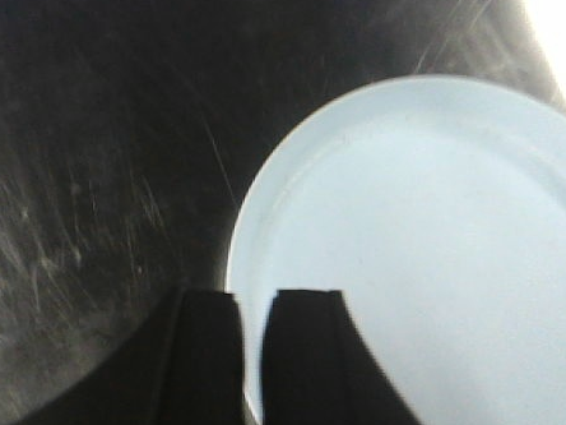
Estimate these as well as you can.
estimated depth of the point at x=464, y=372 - 255 mm
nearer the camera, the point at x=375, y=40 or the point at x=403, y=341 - the point at x=403, y=341
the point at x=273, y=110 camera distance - 278 mm
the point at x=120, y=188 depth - 255 mm
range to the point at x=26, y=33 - 266 mm
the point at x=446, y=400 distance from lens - 249 mm
